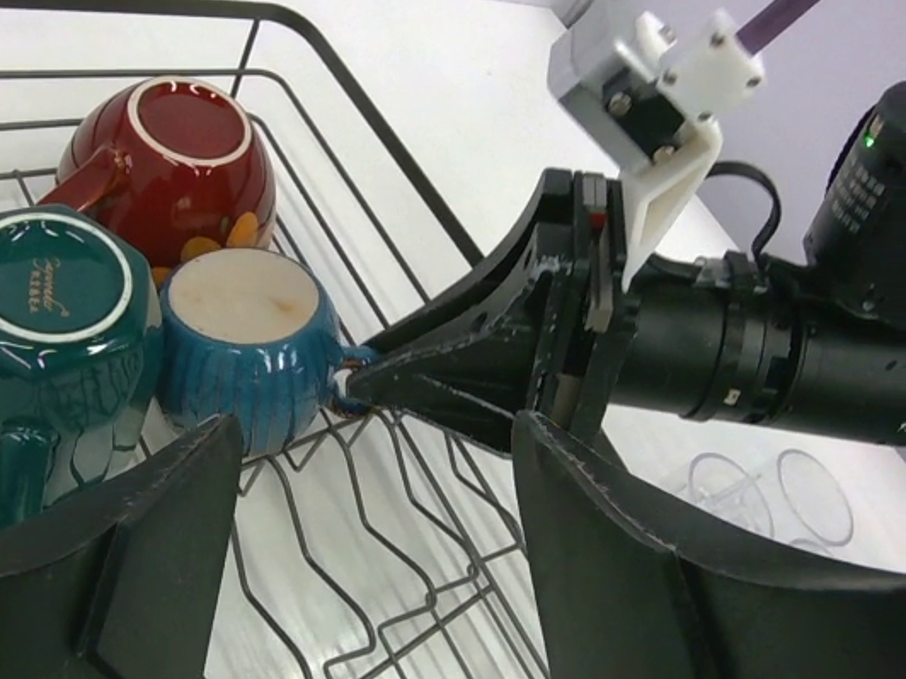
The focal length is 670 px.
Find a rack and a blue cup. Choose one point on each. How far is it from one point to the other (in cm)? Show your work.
Rack: at (378, 625), depth ~ 32.3 cm
Blue cup: at (256, 351), depth ~ 26.2 cm
Gap in the image plane ~ 14.3 cm
Depth gap = 32.3 - 26.2 = 6.1 cm
Total distance = sqrt(gap in the image plane**2 + depth gap**2) = sqrt(14.3**2 + 6.1**2) = 15.5 cm
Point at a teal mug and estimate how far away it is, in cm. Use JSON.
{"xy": [33, 336], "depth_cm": 18.5}
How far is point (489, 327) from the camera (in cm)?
23.4
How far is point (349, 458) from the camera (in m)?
0.36
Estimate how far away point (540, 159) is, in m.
0.62
